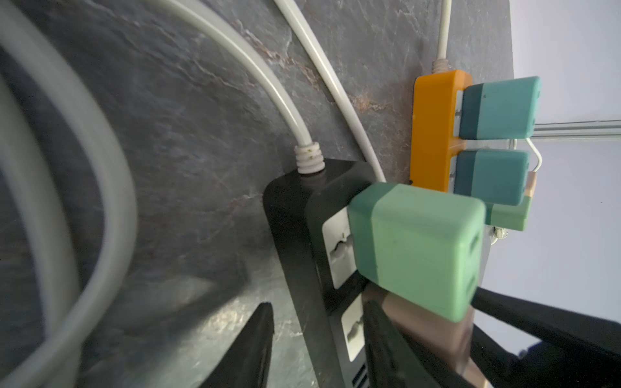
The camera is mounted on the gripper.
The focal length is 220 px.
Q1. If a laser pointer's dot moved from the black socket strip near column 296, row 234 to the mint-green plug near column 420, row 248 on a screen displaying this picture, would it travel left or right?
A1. right

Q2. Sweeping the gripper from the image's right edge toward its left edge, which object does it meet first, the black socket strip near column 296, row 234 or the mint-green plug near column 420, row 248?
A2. the mint-green plug

